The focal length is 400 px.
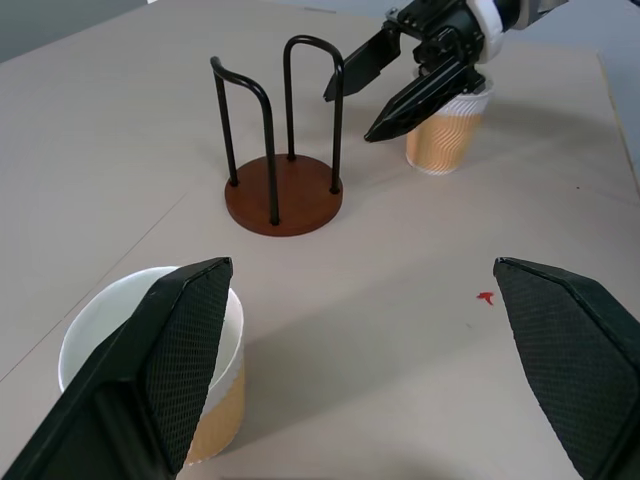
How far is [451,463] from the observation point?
0.688ft

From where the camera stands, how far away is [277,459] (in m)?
0.21

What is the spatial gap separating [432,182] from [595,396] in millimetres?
318

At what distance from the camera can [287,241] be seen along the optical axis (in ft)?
1.05

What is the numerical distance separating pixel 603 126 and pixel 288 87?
1.164 feet

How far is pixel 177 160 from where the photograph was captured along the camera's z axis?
39.3cm

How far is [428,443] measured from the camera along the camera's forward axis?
217mm

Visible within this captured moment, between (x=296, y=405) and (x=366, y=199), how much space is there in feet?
0.62

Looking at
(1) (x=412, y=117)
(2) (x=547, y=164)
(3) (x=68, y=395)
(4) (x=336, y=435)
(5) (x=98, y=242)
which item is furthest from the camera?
(2) (x=547, y=164)

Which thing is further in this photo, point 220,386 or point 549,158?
point 549,158

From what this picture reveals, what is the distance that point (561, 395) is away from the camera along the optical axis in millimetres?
76

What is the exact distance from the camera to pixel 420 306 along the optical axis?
27.6 centimetres

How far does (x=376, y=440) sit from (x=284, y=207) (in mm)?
193

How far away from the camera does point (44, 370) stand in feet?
0.81

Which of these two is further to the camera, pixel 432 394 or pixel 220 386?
pixel 432 394

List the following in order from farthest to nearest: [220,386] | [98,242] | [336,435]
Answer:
[98,242]
[336,435]
[220,386]

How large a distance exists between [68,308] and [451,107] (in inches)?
12.98

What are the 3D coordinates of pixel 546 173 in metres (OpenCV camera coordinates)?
(0.219, -0.067, 0.379)

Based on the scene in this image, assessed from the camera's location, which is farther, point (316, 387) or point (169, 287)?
point (316, 387)

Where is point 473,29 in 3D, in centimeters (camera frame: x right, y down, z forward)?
(10.4, -14.5, 26.5)

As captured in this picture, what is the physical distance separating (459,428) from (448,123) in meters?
0.23

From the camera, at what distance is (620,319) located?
67 millimetres

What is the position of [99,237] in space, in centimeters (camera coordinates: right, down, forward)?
(-18.3, -0.4, 32.3)
